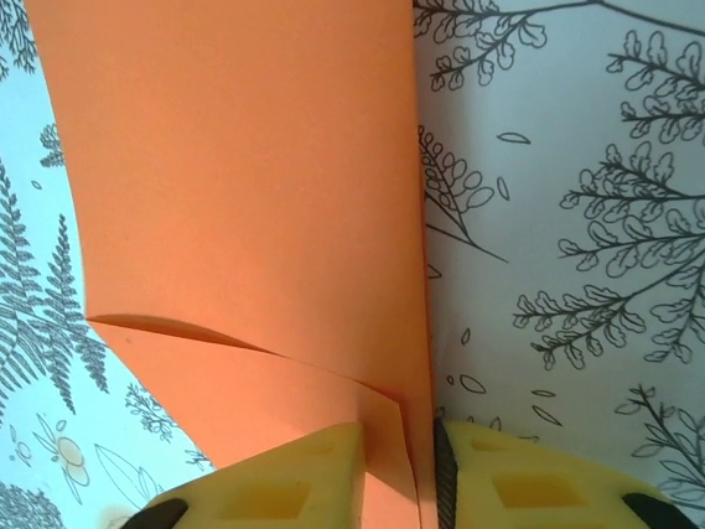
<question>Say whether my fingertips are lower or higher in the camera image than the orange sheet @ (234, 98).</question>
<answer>Lower.</answer>
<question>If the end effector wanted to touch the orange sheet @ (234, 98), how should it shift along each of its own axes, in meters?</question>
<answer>0.030 m left / 0.061 m up / 0.021 m forward.</answer>
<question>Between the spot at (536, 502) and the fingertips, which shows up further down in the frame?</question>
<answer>The spot at (536, 502).</answer>
